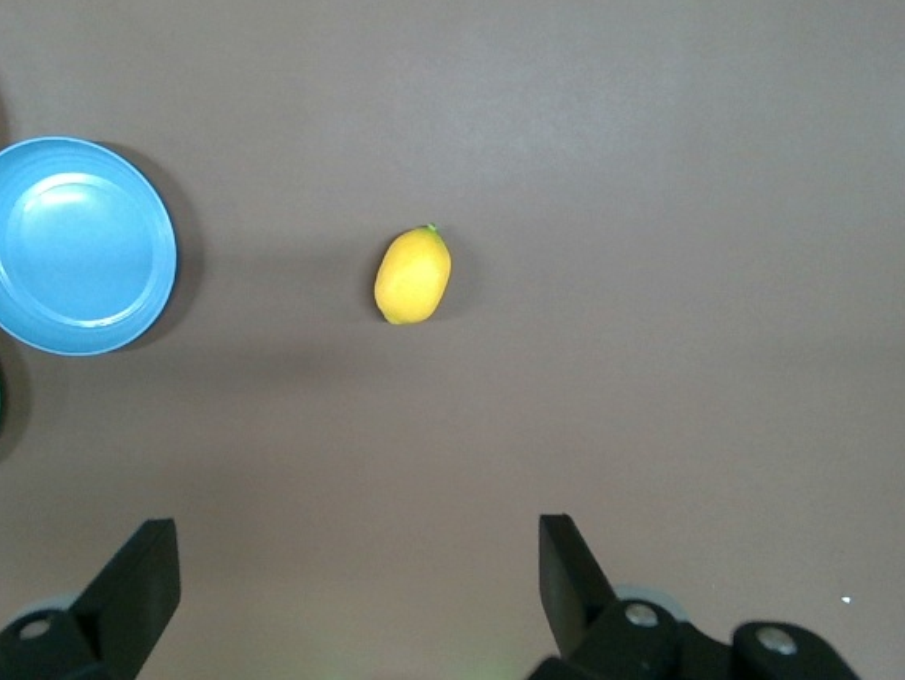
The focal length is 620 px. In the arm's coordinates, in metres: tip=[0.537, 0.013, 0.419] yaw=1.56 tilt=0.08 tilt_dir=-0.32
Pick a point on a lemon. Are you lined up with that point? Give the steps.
Lemon: pixel (413, 275)
Spot straight below the gripper: (394, 289)
Gap right in the image ≈ 0.016 m
Gap up in the image ≈ 0.012 m
Image right, in the arm's axes = (cos(yaw), sin(yaw)) = (cos(1.56), sin(1.56)) = (0.011, 1.000)
Image up, in the arm's axes = (-sin(yaw), cos(yaw)) = (-1.000, 0.011)
Move = gap right × image right + gap up × image up = 0.016 × (0.011, 1.000) + 0.012 × (-1.000, 0.011) = (-0.012, 0.016) m
Goal = tip + move = (0.537, 0.013) + (-0.012, 0.016) = (0.525, 0.029) m
Distance to move = √((-0.012)² + 0.016²) = 0.02000 m
Lined up (within 0.02 m)? 0.02000 ≥ 0.02, so no
